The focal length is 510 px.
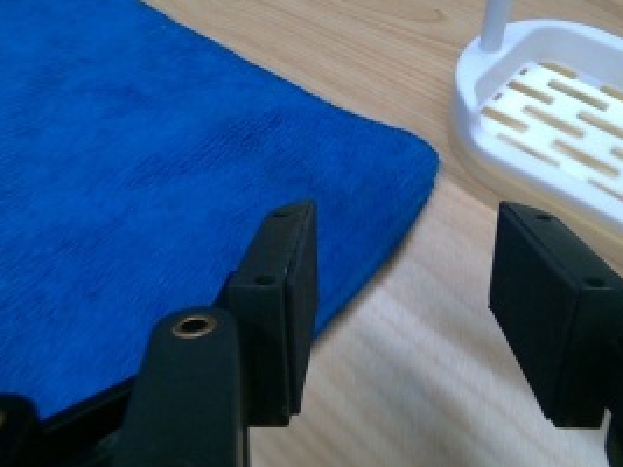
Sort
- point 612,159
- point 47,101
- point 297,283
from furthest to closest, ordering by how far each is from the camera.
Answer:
point 47,101, point 612,159, point 297,283

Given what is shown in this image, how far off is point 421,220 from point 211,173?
72 mm

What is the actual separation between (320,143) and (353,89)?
0.036 meters

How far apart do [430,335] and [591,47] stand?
0.117m

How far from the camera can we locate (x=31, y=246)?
0.543 feet

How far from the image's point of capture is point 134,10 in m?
0.242

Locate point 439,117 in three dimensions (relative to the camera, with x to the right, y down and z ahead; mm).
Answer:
(48, -43, 185)

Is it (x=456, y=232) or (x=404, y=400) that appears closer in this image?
(x=404, y=400)

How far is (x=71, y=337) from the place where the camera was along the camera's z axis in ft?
0.478

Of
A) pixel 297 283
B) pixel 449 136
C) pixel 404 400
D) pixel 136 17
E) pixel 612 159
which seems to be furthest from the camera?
pixel 136 17

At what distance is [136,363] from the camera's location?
5.49 inches

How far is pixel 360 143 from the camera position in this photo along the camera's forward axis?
0.174m

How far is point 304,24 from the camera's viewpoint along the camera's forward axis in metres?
0.227

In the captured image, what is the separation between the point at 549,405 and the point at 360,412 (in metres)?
0.059

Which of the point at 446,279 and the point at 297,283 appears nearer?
the point at 297,283

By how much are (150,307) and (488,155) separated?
0.110 m

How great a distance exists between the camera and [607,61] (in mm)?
164

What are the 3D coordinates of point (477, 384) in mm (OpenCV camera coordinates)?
(43, 39, 128)

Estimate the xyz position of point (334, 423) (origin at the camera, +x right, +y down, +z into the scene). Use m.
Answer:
(0.006, 0.047, 0.127)

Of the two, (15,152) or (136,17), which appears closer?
(15,152)

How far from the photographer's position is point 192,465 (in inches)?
1.97

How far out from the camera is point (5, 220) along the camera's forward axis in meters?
0.173

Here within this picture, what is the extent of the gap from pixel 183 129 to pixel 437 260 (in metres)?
0.104
